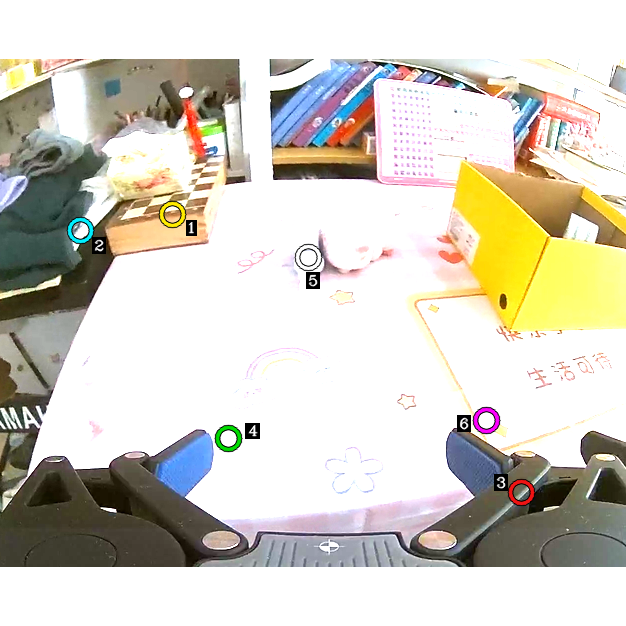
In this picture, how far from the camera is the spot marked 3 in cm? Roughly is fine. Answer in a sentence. The distance between the lens and the spot marked 3 is 7 cm.
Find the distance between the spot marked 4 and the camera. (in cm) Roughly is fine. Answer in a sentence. Seen from the camera, the spot marked 4 lies at a depth of 27 cm.
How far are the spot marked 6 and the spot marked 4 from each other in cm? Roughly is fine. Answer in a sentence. From the spot marked 6 to the spot marked 4 it is 21 cm.
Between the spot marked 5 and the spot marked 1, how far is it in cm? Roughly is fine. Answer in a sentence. The Euclidean distance from the spot marked 1 to the spot marked 5 measures 20 cm.
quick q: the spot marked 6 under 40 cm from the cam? yes
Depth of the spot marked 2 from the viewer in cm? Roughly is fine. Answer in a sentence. Judging by eye, the spot marked 2 is 46 cm from the camera.
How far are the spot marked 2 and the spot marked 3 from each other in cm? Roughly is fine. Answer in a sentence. The real-world distance between the spot marked 2 and the spot marked 3 is approximately 58 cm.
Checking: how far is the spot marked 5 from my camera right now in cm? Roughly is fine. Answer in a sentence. The distance between the camera and the spot marked 5 comes out to 40 cm.
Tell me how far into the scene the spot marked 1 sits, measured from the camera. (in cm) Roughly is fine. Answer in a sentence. The image puts the spot marked 1 at a depth of 46 cm.
